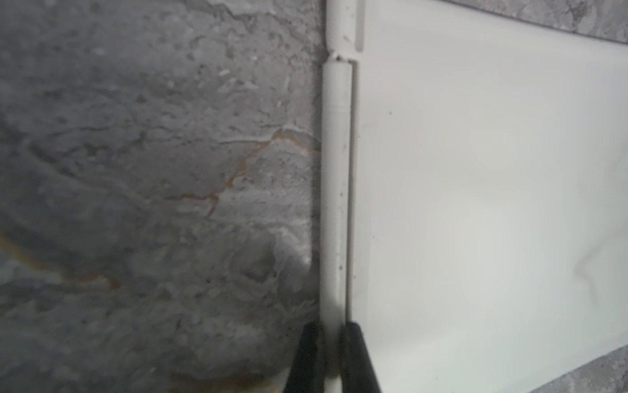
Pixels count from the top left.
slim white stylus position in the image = (337, 195)
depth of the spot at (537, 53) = 10 cm
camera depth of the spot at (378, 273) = 10 cm
